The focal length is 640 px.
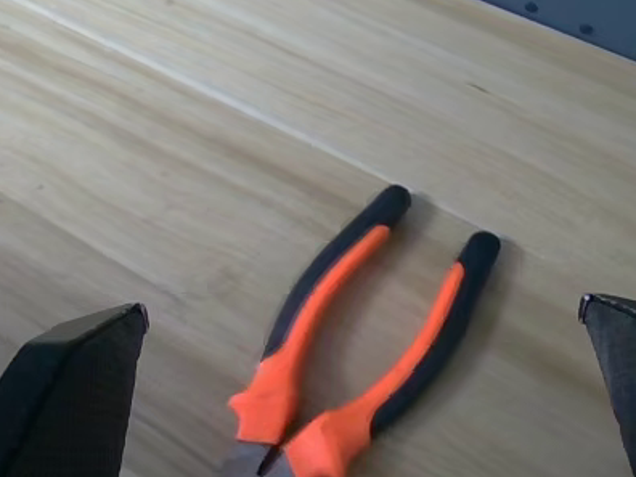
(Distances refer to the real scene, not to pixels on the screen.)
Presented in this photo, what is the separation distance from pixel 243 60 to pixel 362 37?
0.05 meters

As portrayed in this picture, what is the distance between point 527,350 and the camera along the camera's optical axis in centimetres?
20.9

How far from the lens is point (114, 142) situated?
25.3cm

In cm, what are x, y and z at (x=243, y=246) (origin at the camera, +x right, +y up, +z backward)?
(-2.7, -0.3, -23.1)

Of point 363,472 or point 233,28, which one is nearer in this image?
point 363,472

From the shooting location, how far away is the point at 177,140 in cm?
25.2

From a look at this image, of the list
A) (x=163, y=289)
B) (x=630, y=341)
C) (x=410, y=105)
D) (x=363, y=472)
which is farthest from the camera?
(x=410, y=105)

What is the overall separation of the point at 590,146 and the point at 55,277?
0.21 metres

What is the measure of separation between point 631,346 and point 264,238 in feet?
0.51

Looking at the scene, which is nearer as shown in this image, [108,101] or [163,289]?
[163,289]

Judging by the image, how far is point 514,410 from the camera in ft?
0.66

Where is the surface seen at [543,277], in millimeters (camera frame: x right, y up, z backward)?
(79, -14, -221)

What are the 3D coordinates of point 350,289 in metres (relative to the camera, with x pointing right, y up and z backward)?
(0.011, -0.018, -0.221)

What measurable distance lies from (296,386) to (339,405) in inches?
0.71

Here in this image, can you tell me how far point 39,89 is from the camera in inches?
10.48

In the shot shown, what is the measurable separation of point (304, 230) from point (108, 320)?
0.15 m

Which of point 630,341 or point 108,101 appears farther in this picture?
point 108,101

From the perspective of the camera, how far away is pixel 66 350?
7.6 centimetres

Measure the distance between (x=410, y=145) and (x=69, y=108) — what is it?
0.14 m

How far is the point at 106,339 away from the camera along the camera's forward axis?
0.282 ft

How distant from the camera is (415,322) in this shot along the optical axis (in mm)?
214

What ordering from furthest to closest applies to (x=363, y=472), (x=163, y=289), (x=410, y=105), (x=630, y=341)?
(x=410, y=105), (x=163, y=289), (x=363, y=472), (x=630, y=341)

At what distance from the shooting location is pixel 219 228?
0.23m
